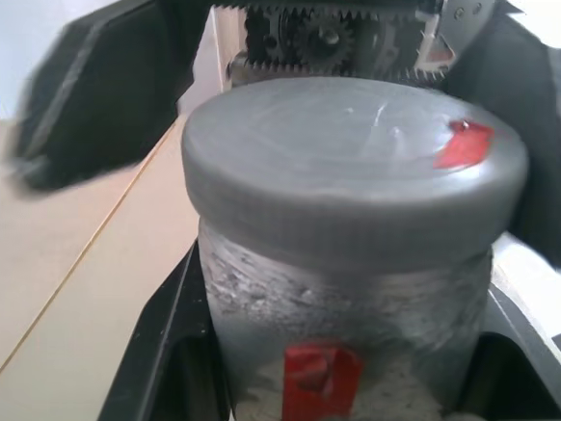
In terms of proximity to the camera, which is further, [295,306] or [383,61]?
[383,61]

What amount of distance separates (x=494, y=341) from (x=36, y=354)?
312mm

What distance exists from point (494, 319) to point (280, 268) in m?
0.04

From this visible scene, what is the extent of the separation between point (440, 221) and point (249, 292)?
29 millimetres

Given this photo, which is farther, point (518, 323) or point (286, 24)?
point (286, 24)

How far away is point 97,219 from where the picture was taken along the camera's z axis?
421 mm

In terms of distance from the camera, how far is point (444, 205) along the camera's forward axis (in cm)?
5.1

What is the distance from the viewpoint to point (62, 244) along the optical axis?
0.38 meters

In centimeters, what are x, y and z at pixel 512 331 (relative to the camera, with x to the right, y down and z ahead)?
(3.8, 2.0, 6.1)

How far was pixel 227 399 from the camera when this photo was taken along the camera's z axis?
0.222ft

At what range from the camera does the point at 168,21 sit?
0.08 meters

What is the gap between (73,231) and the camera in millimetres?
403

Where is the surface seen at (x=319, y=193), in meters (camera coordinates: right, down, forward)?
(0.005, -0.002, 0.051)

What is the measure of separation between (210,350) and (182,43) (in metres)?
0.07

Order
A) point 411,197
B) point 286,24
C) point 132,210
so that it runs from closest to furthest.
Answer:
point 411,197, point 286,24, point 132,210

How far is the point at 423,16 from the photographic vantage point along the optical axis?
82 millimetres

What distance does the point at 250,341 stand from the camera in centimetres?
5.8

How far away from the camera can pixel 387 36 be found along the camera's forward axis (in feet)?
0.29

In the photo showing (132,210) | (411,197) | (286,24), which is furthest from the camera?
(132,210)

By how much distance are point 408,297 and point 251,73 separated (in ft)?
0.23

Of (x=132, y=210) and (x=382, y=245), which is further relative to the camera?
(x=132, y=210)

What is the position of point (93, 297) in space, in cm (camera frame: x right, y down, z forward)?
(-15.9, 7.4, 32.0)

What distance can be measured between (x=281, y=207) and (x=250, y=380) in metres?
0.03
